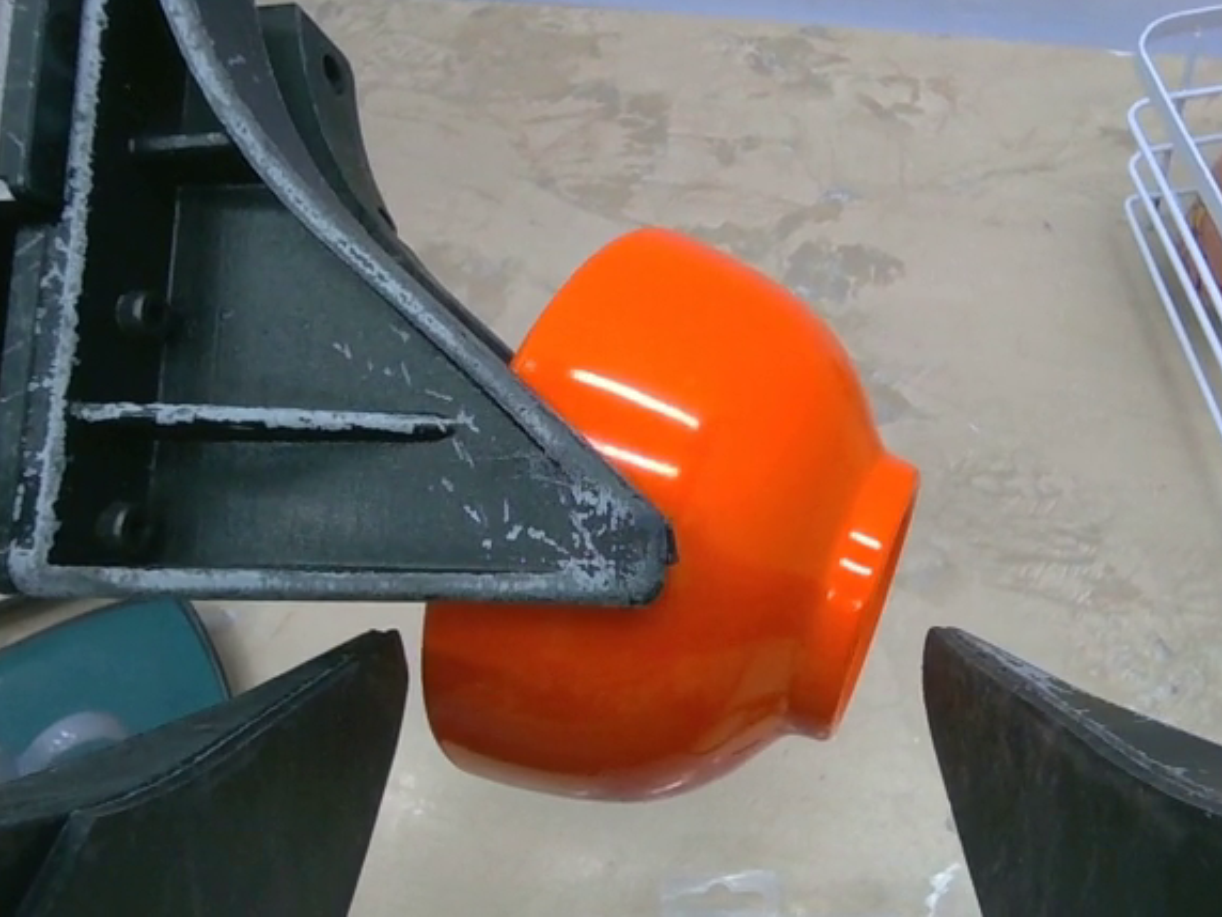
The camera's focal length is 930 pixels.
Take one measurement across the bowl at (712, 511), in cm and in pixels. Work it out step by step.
Physical size ≈ 8.9 cm
Edges: (590, 795), (770, 279)
Apparent size = √((770 - 590)² + (795 - 279)²) = 546 px
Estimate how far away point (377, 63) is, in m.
0.640
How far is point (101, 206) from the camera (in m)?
0.124
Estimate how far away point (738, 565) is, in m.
0.133
